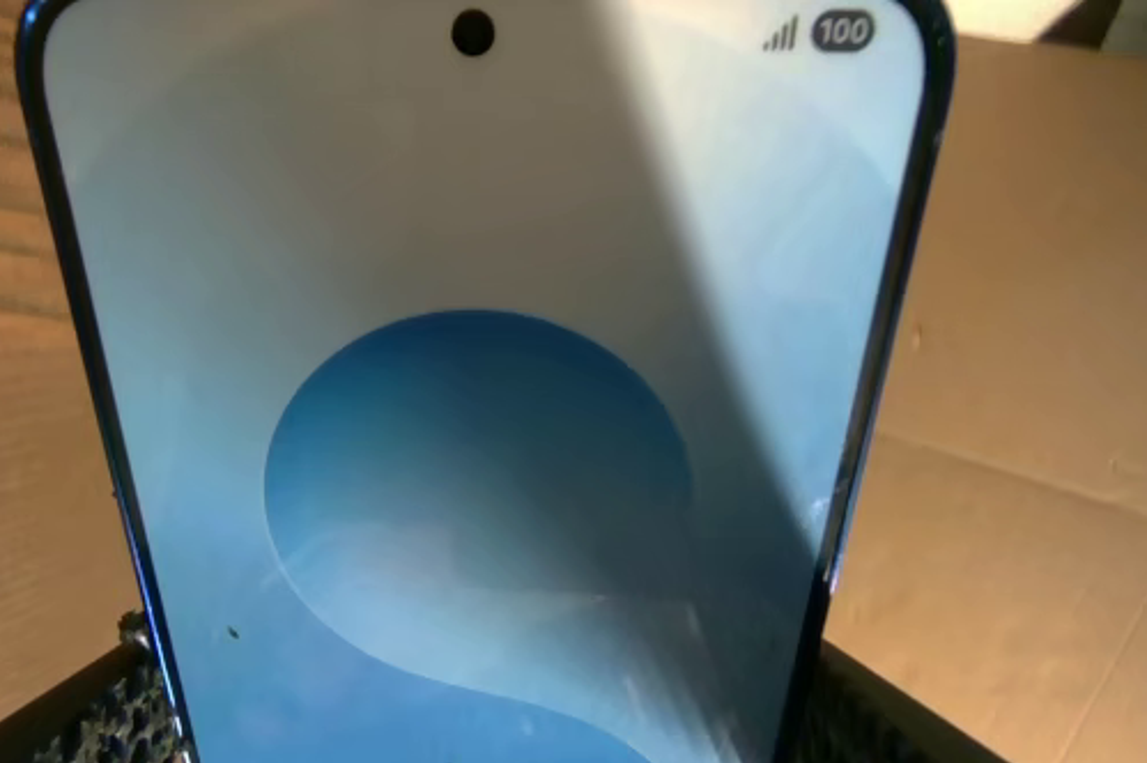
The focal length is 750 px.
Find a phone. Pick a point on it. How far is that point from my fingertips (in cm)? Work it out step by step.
Where the fingertips would meet: pixel (479, 678), depth ≈ 9.5 cm
Phone: pixel (488, 240), depth ≈ 6.5 cm
Ahead = object depth − fingertip depth = 6.5 − 9.5 = -3.0 cm
Right of the fingertips ≈ 0.1 cm
Down from the fingertips ≈ -4.9 cm
Straight-line distance = √(ahead² + right² + down²) = √((-3.0)² + 0.1² + (-4.9)²) = 5.7 cm
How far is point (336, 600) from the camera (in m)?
0.081
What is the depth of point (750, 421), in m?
0.071
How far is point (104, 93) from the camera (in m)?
0.062
